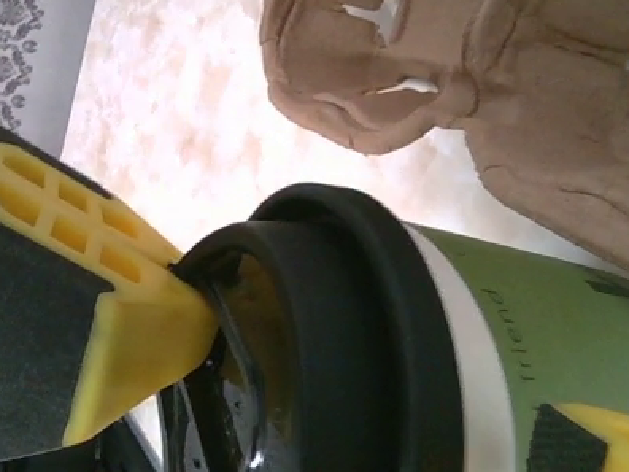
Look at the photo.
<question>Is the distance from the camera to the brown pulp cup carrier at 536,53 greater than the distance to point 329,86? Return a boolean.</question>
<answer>false</answer>
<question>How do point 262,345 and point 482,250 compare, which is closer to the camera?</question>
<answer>point 262,345</answer>
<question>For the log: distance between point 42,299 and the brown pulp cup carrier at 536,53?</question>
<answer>~15.6 cm</answer>
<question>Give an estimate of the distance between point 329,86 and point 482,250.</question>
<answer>~14.3 cm</answer>
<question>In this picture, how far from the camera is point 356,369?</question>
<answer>~9.6 cm</answer>
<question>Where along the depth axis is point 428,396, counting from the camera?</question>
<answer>~9.3 cm</answer>
